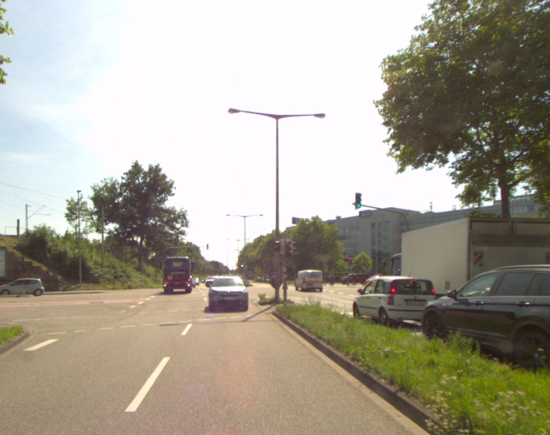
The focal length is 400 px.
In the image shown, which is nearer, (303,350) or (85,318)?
(303,350)

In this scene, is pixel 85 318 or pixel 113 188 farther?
pixel 113 188

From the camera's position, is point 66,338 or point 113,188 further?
point 113,188

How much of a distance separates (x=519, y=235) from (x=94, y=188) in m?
65.2

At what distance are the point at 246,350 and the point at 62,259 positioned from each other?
38425 mm

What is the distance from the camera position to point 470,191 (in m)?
22.2

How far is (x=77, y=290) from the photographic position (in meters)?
37.5

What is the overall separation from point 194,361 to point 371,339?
3603mm

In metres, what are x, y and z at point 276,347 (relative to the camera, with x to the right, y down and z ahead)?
(-0.04, 2.99, 9.00)

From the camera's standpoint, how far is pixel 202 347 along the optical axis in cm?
891

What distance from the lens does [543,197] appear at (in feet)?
68.1

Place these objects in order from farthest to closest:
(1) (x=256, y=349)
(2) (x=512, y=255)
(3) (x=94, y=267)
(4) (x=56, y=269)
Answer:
(3) (x=94, y=267), (4) (x=56, y=269), (2) (x=512, y=255), (1) (x=256, y=349)

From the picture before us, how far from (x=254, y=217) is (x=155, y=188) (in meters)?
19.5

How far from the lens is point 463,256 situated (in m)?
12.9

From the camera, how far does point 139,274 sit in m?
51.7

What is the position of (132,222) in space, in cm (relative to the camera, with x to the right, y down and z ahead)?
(-2426, 78, 6476)

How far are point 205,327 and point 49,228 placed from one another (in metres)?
34.2

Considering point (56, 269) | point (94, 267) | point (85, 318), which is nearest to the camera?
point (85, 318)

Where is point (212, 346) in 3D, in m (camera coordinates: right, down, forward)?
(-1.55, 3.05, 9.05)

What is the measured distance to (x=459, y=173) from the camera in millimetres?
20250

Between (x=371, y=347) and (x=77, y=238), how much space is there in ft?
150

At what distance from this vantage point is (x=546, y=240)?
1241cm

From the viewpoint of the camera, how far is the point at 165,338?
1018 centimetres
